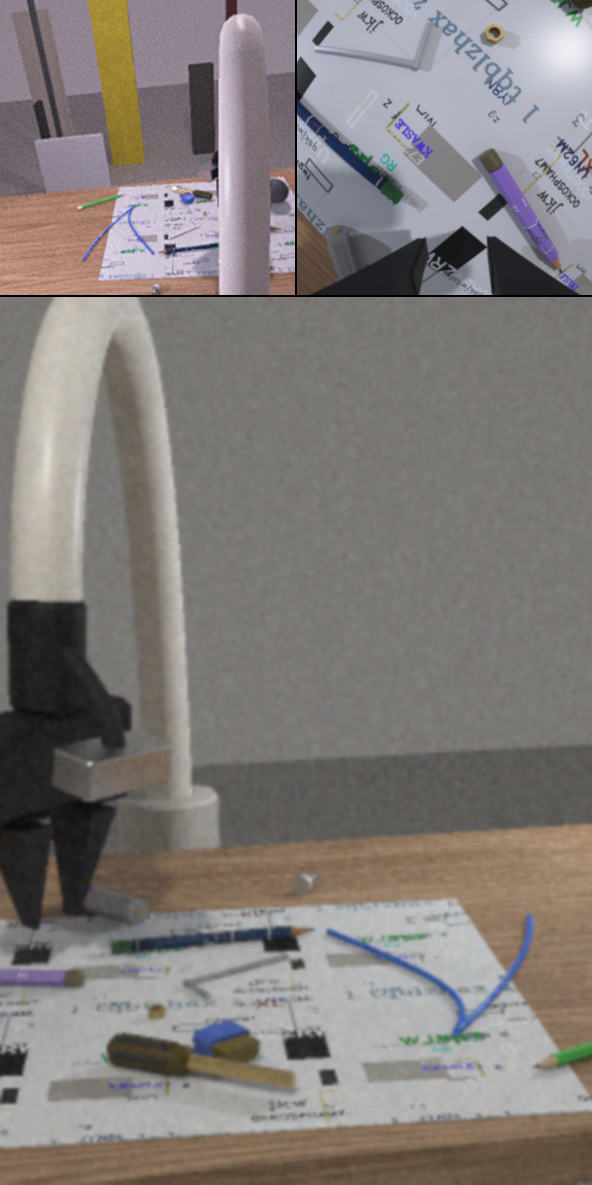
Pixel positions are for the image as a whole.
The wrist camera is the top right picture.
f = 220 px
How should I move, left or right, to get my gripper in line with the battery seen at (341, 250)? left
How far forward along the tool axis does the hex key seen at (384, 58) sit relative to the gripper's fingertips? 2.0 centimetres
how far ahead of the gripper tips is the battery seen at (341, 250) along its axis 1.2 centimetres
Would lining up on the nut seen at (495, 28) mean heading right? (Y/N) Y
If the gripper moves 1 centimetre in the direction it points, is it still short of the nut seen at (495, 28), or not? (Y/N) Y
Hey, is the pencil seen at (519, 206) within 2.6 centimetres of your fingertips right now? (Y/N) N
